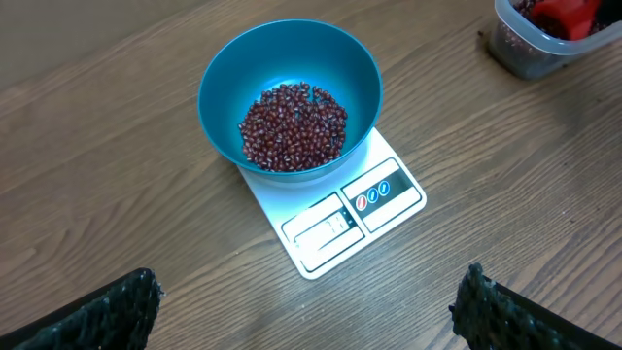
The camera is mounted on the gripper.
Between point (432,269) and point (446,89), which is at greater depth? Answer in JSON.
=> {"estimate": "point (446,89)"}
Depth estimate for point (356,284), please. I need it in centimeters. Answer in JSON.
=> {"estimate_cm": 31.6}
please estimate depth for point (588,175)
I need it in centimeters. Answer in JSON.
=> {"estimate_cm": 34.2}
